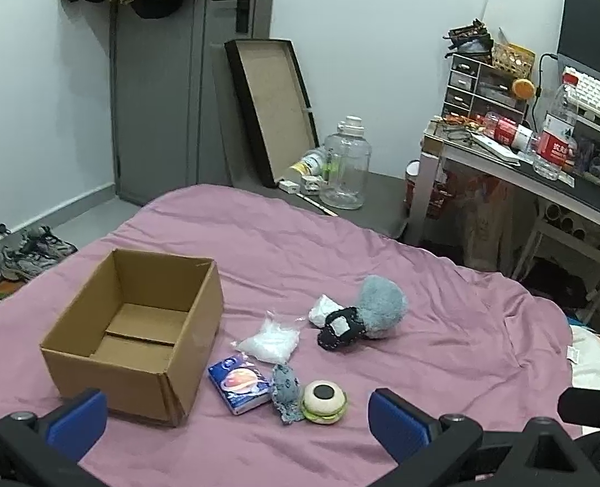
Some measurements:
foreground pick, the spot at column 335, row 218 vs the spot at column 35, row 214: the spot at column 335, row 218
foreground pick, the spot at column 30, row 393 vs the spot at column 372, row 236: the spot at column 30, row 393
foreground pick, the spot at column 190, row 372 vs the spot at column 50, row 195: the spot at column 190, row 372
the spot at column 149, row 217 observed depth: 0.78 m
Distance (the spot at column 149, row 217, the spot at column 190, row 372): 0.46 m
